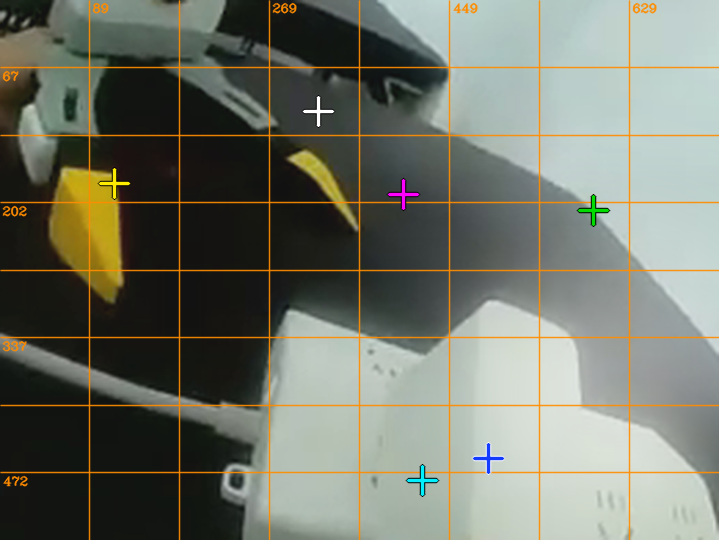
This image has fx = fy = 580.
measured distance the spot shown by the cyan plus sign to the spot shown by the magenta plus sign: 36.7 centimetres.
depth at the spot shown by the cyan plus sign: 12.4 centimetres.
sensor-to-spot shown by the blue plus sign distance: 10.9 centimetres.
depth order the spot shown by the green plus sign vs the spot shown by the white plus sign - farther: The spot shown by the green plus sign.
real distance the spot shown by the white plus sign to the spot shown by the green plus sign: 42.7 centimetres.
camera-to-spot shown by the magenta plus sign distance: 47.4 centimetres.
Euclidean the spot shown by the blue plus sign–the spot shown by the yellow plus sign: 15.5 centimetres.
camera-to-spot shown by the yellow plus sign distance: 19.1 centimetres.
